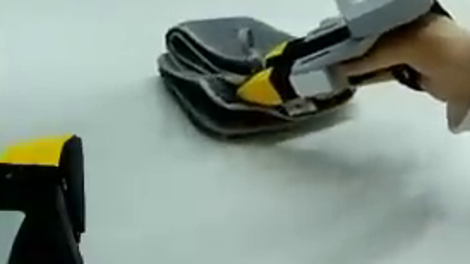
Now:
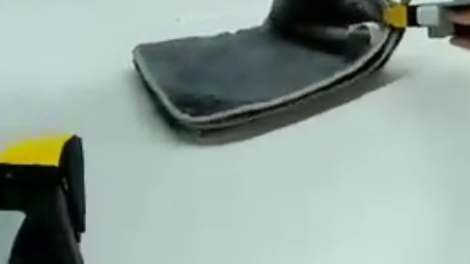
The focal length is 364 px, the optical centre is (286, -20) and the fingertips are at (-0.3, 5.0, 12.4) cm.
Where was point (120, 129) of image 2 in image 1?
[130, 132]
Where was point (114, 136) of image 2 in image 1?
[120, 138]
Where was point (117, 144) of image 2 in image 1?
[123, 147]
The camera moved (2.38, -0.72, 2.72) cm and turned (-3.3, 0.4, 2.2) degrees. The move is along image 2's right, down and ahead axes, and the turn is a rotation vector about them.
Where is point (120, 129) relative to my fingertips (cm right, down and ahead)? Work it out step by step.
In image 1: (130, 132)
Lens distortion: too large to triangulate
Depth ≈ 29.0 cm
Right of the camera ≈ -15.3 cm
Down from the camera ≈ 13.7 cm
From the fingertips = (right, down, depth) − fingertips = (-15.3, 13.7, 29.0) − (-0.3, 5.0, 12.4) = (-15.0, 8.7, 16.6) cm
Between the fingers? no
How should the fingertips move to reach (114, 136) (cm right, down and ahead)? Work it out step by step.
In image 1: (120, 138)
Lens distortion: too large to triangulate
Depth ≈ 27.7 cm
Right of the camera ≈ -15.4 cm
Down from the camera ≈ 13.9 cm
From the fingertips = (right, down, depth) − fingertips = (-15.4, 13.9, 27.7) − (-0.3, 5.0, 12.4) = (-15.1, 8.9, 15.3) cm
Between the fingers? no
